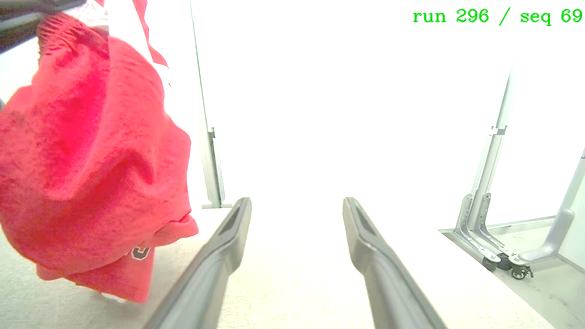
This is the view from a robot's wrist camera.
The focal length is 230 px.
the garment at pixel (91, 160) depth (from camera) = 0.14 meters.
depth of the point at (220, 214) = 0.47 meters.
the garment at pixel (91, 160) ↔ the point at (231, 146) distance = 0.64 meters.
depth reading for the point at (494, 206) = 0.89 meters.
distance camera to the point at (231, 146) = 0.77 meters.
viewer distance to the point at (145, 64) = 0.16 meters.
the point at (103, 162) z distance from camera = 0.14 meters.
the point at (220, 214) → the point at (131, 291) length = 0.27 meters.
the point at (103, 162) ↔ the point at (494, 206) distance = 1.20 meters.
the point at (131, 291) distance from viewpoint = 0.20 meters.
